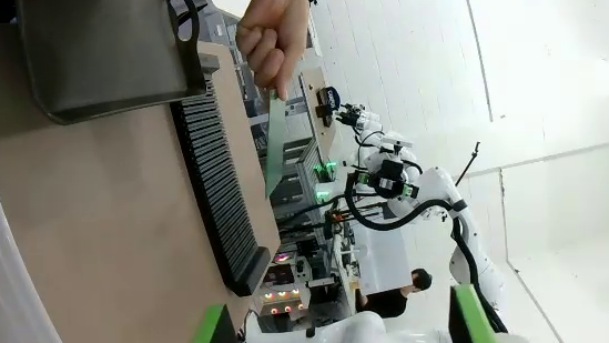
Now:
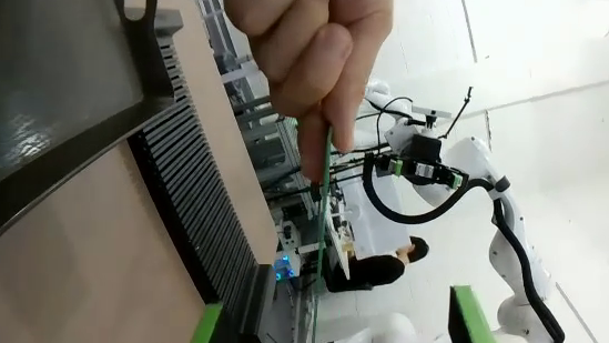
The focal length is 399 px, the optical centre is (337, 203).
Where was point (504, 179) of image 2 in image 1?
[461, 201]
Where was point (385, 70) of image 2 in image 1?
[406, 127]
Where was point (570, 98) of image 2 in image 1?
[582, 157]
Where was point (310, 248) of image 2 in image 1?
[319, 282]
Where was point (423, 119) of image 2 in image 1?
[391, 148]
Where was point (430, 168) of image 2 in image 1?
[391, 182]
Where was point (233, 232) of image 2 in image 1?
[240, 215]
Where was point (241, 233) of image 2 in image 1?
[247, 219]
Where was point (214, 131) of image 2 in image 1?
[235, 146]
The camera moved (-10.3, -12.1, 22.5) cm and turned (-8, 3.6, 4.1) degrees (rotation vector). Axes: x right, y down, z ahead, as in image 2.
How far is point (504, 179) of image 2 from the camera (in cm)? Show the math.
Match in image 1: (461, 201)
Lens distortion: too large to triangulate
Depth ~ 81.3 cm
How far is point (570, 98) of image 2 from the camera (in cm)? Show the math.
Match in image 1: (582, 157)
Lens distortion: too large to triangulate
Depth ~ 416.1 cm
